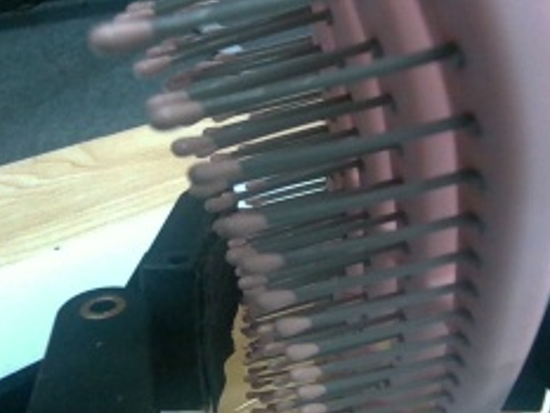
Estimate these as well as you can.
Pixel (43, 138) or pixel (27, 220): which one is nearer the camera?
pixel (27, 220)
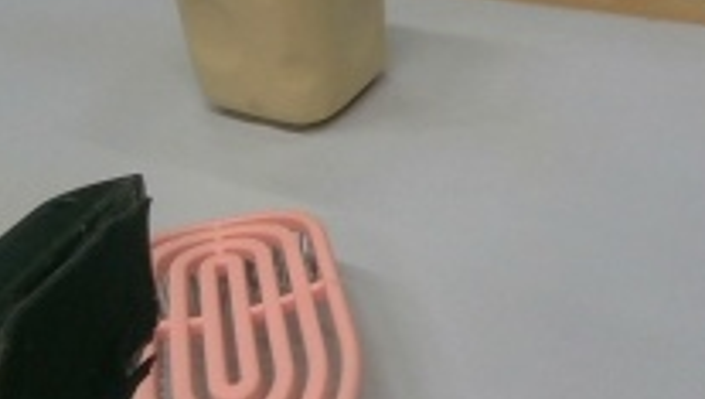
The brush at (246, 366) or pixel (148, 151): which one is nearer the camera?
the brush at (246, 366)
